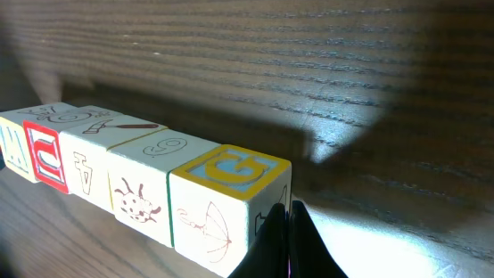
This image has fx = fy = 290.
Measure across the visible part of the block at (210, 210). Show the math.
Actual size ~ 4.2 cm
Edge pixels: (175, 249), (263, 154)
Size in pixels = sqrt((263 - 175)**2 + (249 - 154)**2) = 129 px
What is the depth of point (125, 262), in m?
0.179
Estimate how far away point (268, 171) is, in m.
0.093
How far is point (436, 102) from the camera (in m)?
0.077
